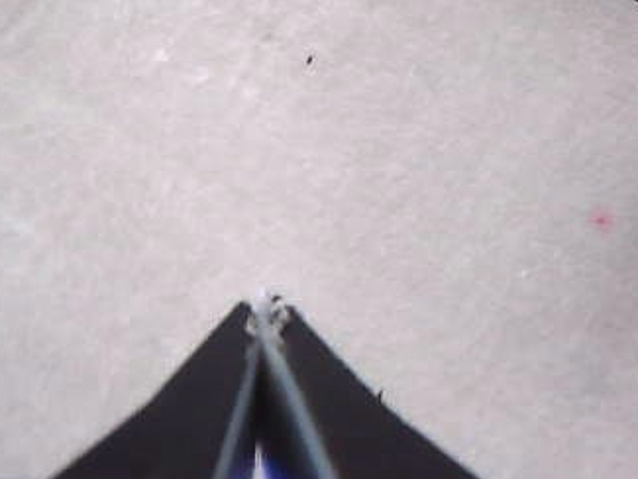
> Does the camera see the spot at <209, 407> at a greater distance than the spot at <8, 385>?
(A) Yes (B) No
B
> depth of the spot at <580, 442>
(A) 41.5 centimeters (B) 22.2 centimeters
A
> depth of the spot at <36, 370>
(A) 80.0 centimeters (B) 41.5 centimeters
B
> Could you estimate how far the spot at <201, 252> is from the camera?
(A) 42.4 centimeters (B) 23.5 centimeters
A
